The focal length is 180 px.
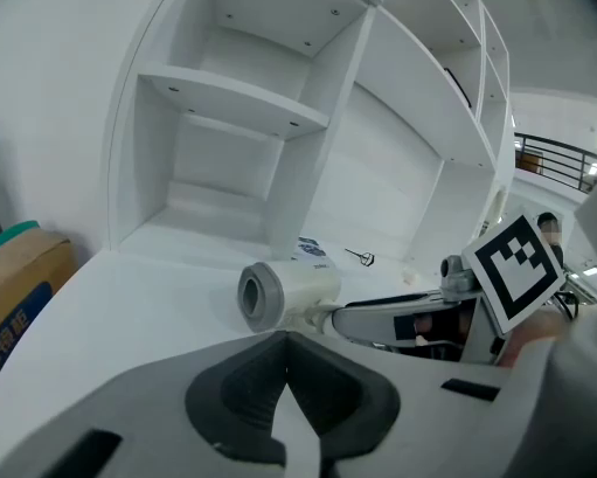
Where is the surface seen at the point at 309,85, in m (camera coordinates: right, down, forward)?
(0.031, -0.361, 0.346)

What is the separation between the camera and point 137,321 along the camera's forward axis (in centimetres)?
12.4

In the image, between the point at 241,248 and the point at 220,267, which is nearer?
the point at 220,267

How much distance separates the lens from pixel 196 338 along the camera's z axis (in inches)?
5.56

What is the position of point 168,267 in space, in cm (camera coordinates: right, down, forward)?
(-17.9, 3.8, 20.6)

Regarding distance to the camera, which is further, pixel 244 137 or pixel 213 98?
pixel 244 137

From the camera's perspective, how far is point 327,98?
25.2 centimetres

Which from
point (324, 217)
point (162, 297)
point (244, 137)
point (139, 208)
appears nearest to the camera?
point (162, 297)

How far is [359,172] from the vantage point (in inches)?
21.35

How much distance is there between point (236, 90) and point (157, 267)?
9.78 inches

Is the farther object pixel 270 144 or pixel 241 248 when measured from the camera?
pixel 270 144

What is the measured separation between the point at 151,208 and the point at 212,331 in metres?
0.281

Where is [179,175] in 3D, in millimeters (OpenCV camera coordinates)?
(-286, -157, 363)

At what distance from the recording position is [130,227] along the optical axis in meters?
0.212

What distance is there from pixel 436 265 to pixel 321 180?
60.8cm

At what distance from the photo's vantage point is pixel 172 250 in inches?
9.36

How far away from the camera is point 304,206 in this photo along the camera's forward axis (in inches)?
10.56

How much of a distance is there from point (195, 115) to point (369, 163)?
0.513 metres

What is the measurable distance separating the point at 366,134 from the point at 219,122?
0.427m

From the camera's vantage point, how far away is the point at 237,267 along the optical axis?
26.6 centimetres

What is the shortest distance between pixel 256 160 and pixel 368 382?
45.9 centimetres

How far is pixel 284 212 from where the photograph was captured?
12.91 inches

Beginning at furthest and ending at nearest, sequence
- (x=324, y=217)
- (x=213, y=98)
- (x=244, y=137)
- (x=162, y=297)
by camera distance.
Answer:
1. (x=324, y=217)
2. (x=244, y=137)
3. (x=213, y=98)
4. (x=162, y=297)
